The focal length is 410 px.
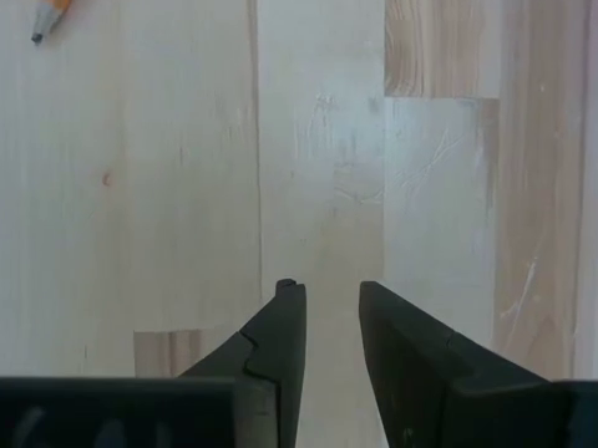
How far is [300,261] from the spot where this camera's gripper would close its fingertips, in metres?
0.03

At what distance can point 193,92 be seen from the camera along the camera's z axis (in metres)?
0.13

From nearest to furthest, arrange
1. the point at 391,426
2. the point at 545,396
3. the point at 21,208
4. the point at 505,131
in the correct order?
the point at 545,396, the point at 391,426, the point at 21,208, the point at 505,131

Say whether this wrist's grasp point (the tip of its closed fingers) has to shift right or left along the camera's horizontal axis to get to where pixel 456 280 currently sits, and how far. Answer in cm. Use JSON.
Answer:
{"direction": "right", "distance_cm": 4.8}

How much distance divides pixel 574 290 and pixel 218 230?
0.14 meters

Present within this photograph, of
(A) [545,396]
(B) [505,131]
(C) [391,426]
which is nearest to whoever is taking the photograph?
(A) [545,396]

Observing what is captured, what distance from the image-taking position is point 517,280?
0.15m

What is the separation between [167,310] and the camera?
13.6 centimetres

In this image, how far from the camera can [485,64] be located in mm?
145

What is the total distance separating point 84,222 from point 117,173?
19 millimetres

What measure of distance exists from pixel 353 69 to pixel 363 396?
0.12 metres

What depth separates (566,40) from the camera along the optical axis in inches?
5.85

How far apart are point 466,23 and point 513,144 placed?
0.153 ft

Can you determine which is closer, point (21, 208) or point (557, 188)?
point (21, 208)

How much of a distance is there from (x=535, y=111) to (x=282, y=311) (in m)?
0.13

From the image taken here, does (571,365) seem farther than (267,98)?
Yes

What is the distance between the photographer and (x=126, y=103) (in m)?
0.13

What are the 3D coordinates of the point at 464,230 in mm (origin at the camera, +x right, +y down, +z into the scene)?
(60, 3, 149)

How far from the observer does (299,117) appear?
137mm

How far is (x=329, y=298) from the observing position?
0.471 feet

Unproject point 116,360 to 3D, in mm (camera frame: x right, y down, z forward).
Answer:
(-62, 46, 135)

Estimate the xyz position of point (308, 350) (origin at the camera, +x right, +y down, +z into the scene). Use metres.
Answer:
(0.003, 0.045, 0.144)

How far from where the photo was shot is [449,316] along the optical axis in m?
0.15

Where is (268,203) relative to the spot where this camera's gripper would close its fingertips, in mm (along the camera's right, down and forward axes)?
(-20, -26, 29)

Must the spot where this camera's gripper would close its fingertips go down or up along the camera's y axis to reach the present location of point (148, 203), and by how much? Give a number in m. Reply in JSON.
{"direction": "up", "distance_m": 0.026}

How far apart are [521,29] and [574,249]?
0.278 ft

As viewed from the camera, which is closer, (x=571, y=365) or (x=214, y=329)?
(x=214, y=329)
